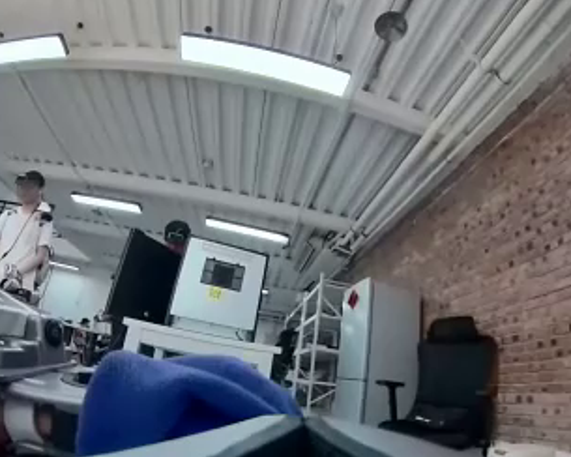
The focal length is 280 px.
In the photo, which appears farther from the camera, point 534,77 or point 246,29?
point 246,29

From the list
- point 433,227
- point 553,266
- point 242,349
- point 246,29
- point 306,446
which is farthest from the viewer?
point 433,227

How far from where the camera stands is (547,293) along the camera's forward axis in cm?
114.3

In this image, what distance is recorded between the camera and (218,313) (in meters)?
1.258

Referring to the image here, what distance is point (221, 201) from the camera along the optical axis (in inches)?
149.03

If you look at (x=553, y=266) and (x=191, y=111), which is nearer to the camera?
(x=553, y=266)

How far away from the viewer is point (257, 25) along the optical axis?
1979 mm

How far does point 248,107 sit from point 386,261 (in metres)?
2.304

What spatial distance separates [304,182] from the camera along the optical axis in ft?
11.627

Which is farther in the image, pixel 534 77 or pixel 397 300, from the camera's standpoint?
pixel 397 300

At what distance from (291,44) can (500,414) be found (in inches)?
115.40

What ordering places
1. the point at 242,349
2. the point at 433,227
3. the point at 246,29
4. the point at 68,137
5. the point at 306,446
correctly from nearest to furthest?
the point at 306,446
the point at 242,349
the point at 246,29
the point at 433,227
the point at 68,137

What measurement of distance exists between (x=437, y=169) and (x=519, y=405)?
199.1 cm

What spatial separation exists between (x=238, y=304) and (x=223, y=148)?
2343mm

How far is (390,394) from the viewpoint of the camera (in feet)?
4.641

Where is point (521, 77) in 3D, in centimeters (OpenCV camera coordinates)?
(153.7, -108.9, 147.8)

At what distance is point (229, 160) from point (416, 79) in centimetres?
216.1

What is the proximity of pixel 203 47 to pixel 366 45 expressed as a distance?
1177 mm

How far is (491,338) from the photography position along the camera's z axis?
4.620 feet

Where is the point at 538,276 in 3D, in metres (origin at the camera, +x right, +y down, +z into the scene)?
(1.427, 0.216, 1.238)

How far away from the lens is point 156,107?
2.769 m

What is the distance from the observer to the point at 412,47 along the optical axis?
1891 mm

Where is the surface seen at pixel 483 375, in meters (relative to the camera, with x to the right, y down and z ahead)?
(1.169, 0.828, 1.281)
